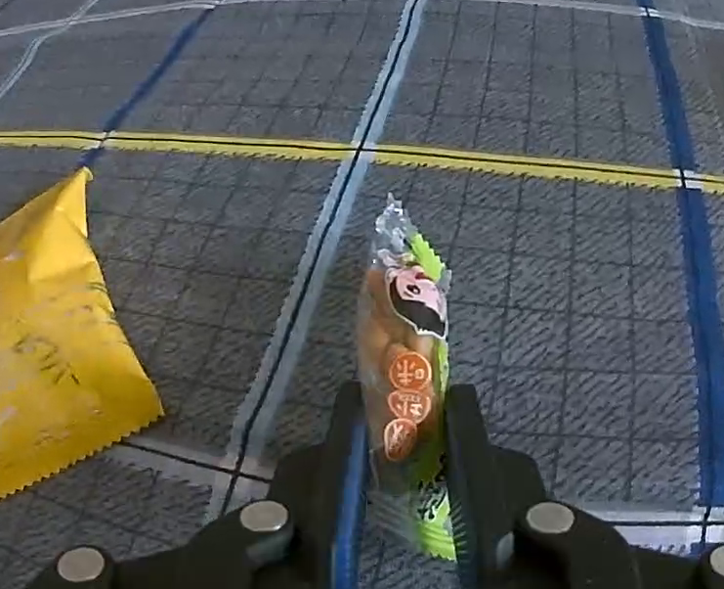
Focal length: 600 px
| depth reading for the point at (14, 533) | 0.12 meters. |
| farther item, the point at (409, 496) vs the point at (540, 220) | The point at (540, 220). |
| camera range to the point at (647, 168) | 0.17 meters. |
